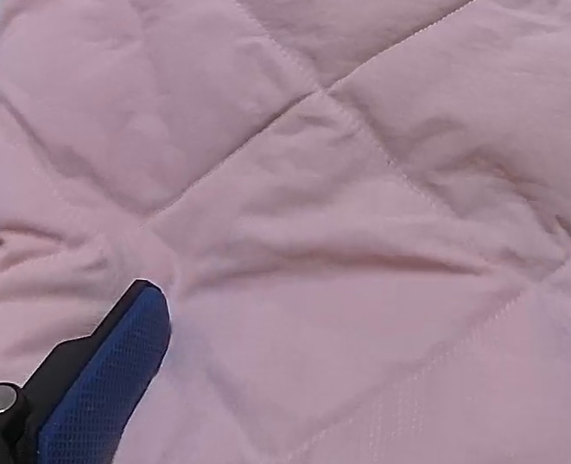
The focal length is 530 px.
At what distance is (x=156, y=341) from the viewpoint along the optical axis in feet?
0.345

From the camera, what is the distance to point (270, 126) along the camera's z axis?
12.3 cm

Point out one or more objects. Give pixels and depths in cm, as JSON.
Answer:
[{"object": "pink quilted jacket", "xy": [347, 146], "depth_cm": 12.1}]

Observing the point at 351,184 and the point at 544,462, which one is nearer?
the point at 544,462

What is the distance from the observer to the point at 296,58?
0.129 meters

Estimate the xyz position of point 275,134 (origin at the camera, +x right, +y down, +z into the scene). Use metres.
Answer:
(-0.003, -0.022, 0.122)

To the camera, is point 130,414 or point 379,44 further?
point 379,44

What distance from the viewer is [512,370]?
0.323 feet

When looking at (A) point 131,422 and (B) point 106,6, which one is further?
(B) point 106,6

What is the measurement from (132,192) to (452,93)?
0.080m

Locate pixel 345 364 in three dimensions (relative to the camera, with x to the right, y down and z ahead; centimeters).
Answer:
(1.1, 2.6, 10.3)

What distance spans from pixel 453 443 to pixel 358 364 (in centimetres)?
2.4

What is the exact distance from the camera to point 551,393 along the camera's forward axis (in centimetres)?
9.4

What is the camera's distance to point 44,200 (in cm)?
11.9

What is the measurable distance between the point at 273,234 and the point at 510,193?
55 millimetres

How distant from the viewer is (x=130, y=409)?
0.321ft

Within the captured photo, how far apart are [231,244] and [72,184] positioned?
0.139 feet

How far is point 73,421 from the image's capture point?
0.078 meters
